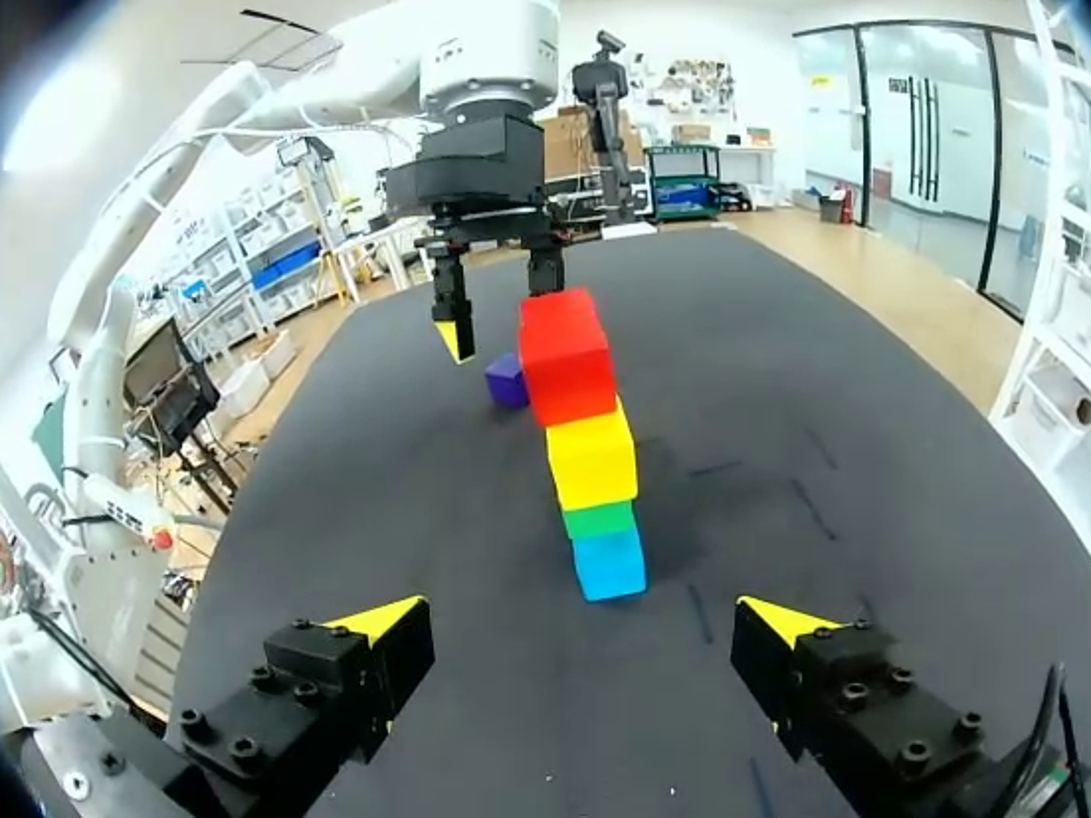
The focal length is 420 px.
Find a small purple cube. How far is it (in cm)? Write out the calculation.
Position in the image: (507, 383)
Opposite edges: (499, 357), (512, 409)
Apparent span = sqrt((512 - 499)**2 + (409 - 357)**2) = 54 px
Real span ~ 4.2 cm
Distance from the camera = focal length * real span / apparent span = 420 * 4.2 / 54 = 32.7 cm
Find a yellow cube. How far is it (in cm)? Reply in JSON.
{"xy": [591, 450], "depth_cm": 14.7}
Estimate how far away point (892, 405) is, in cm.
26.6
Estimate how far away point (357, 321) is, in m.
0.560
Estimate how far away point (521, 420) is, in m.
0.310
